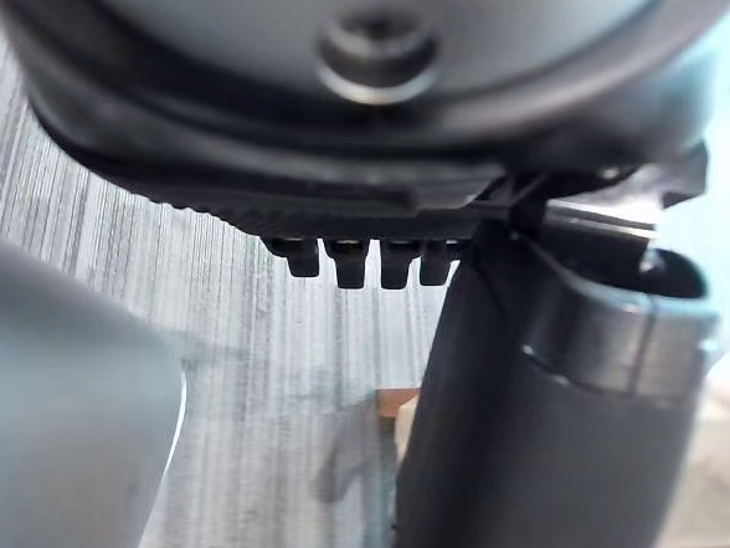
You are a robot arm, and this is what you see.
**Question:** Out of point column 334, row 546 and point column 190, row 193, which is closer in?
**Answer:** Point column 190, row 193.

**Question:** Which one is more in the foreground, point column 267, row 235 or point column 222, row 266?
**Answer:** Point column 267, row 235.

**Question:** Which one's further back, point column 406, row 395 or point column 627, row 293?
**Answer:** Point column 406, row 395.

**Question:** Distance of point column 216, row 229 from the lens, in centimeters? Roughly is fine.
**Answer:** 63 centimetres.

